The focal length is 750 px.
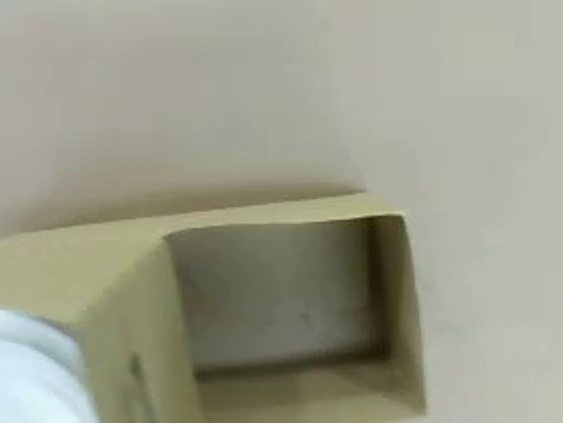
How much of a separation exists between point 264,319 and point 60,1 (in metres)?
0.186

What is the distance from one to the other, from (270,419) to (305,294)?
2.58 inches

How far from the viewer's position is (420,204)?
0.361 meters

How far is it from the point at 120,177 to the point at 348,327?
5.24 inches

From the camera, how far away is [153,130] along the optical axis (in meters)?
0.353

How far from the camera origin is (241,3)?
351 mm

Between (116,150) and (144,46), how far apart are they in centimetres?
5.2

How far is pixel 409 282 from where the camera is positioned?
309 mm

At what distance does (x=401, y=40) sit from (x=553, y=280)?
143mm

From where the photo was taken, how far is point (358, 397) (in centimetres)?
35.7

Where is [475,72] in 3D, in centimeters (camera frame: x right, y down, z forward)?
(9.6, -7.0, 35.8)

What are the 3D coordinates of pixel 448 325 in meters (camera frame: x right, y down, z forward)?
(0.084, 0.056, 0.365)

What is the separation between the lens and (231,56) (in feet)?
1.155

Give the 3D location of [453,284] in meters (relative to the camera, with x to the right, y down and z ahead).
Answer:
(0.086, 0.035, 0.364)

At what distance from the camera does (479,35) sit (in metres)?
0.357

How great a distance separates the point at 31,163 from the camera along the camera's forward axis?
1.151ft

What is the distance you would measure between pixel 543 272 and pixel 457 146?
0.257ft

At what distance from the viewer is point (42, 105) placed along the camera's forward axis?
13.75 inches
